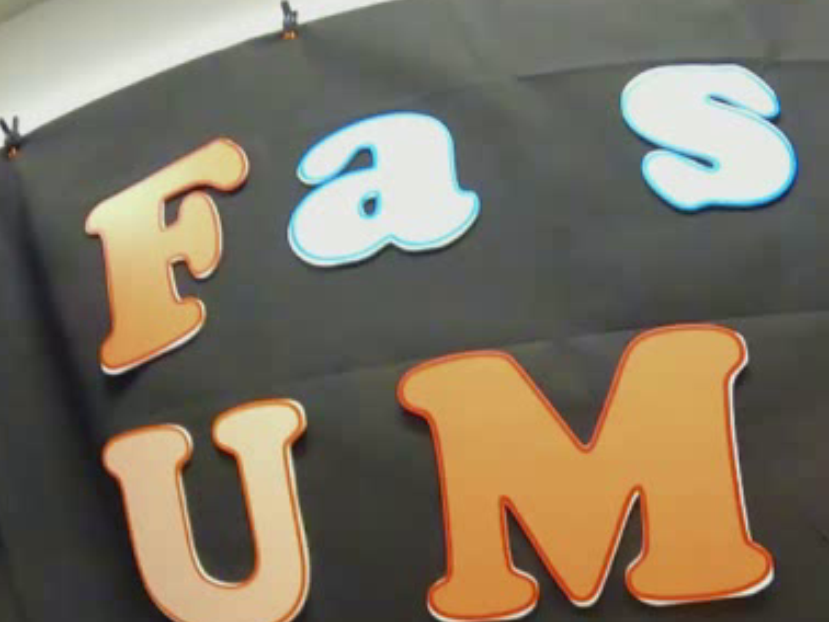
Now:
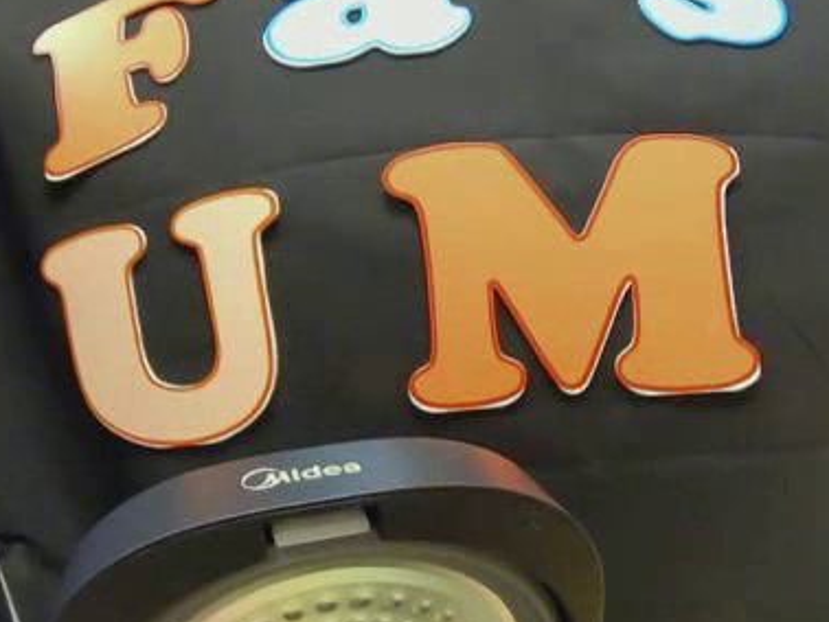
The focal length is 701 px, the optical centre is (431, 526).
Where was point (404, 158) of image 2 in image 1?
[418, 370]
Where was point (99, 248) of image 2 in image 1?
[151, 446]
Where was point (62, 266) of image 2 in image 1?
[120, 459]
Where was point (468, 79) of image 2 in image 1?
[478, 275]
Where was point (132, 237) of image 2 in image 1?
[179, 439]
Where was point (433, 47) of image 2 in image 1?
[444, 241]
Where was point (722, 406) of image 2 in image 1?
[735, 609]
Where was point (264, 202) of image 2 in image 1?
[291, 414]
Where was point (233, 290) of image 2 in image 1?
[268, 498]
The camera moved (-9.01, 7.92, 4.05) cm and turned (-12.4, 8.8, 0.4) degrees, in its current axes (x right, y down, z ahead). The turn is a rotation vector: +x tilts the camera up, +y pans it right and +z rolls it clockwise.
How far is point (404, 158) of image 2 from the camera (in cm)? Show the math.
In image 1: (418, 370)
Lens distortion: too large to triangulate
Depth by eye ≈ 60.0 cm
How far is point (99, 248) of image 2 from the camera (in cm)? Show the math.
In image 1: (151, 446)
Lens distortion: too large to triangulate
Depth by eye ≈ 69.4 cm
